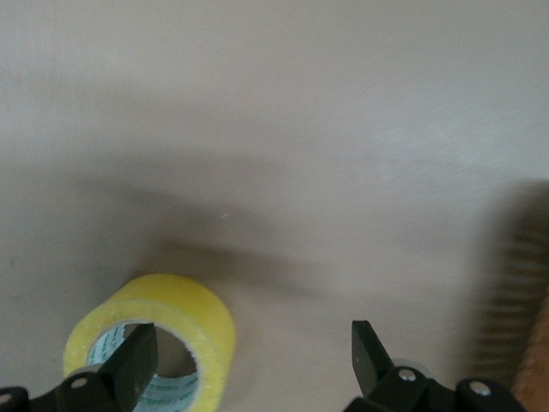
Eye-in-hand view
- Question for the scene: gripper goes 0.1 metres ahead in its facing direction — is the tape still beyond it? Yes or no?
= no
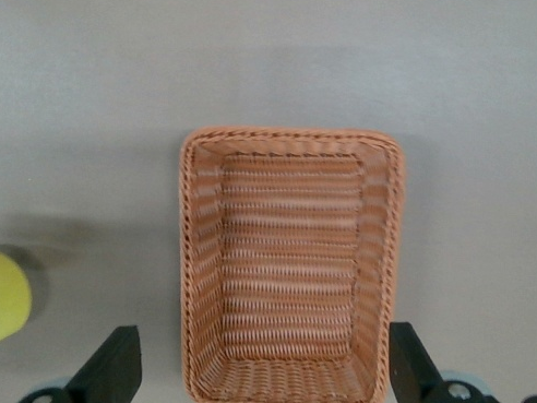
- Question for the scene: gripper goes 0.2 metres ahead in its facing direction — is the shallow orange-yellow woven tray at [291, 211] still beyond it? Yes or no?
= yes
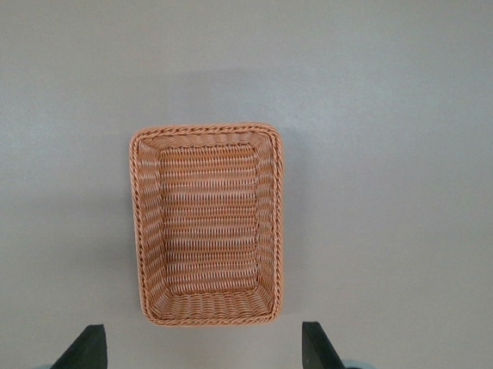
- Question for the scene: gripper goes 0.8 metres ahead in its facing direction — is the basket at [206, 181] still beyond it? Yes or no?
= no
